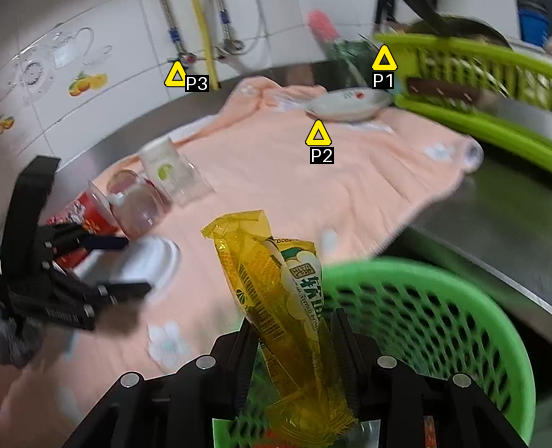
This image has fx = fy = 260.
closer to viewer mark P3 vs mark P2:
Mark P2.
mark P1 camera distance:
485 mm.
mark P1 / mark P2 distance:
316 mm.
